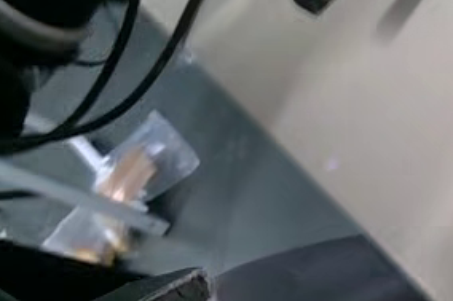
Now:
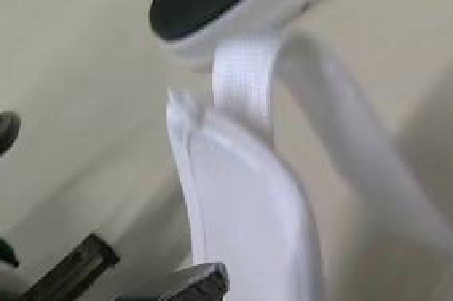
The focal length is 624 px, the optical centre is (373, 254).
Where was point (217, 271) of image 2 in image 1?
on the gripper
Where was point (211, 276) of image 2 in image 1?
on the gripper
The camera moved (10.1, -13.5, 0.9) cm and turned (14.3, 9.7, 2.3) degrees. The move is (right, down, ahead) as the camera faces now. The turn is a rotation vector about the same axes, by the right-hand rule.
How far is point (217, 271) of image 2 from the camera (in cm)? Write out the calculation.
In image 1: it moves with the camera, so can't triangulate
Estimated depth ≈ 10.8 cm
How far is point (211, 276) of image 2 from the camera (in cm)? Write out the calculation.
In image 1: it moves with the camera, so can't triangulate
Estimated depth ≈ 10.3 cm
